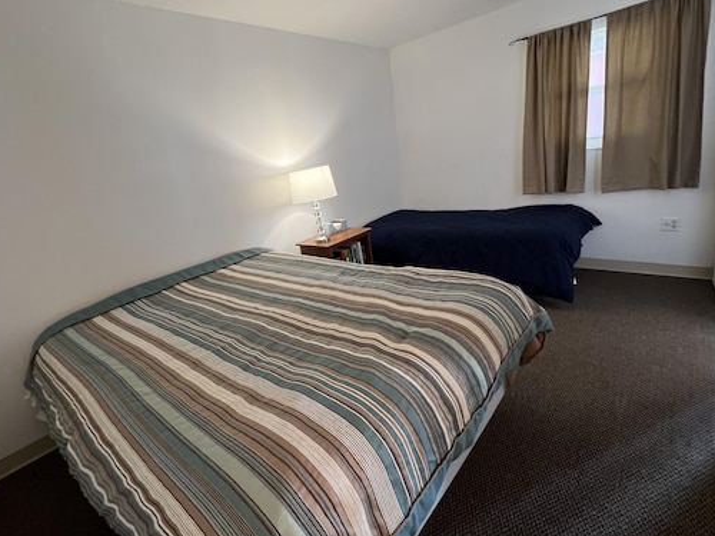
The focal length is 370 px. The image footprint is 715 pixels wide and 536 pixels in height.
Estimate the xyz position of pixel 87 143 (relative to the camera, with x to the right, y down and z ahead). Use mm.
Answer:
(-1453, -671, 1958)

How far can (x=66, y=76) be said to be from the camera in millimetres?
1857

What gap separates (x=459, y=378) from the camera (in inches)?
46.4

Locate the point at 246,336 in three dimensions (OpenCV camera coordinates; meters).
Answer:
(-0.43, 0.26, 1.46)

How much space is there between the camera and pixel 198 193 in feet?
8.10

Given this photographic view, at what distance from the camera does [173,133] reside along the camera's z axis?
2304 mm

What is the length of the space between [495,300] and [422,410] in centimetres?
65

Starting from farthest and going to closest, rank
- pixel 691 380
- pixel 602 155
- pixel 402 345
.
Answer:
pixel 602 155 → pixel 691 380 → pixel 402 345

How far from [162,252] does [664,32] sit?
3737 mm

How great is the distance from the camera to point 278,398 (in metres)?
1.04

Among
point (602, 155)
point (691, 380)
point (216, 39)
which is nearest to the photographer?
point (691, 380)

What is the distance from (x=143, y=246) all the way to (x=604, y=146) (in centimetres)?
348

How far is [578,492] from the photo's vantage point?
141cm

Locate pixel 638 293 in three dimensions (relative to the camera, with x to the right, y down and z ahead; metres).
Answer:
(2.09, 0.19, 2.85)

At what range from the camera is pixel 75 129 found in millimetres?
1906

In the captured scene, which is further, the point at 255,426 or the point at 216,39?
the point at 216,39

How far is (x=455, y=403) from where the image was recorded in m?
1.14

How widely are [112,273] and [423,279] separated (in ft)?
5.73

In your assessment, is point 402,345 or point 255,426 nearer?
point 255,426

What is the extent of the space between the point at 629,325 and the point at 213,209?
284 cm

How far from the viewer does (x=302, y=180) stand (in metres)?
2.80

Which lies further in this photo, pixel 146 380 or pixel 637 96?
pixel 637 96

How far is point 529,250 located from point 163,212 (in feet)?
8.06
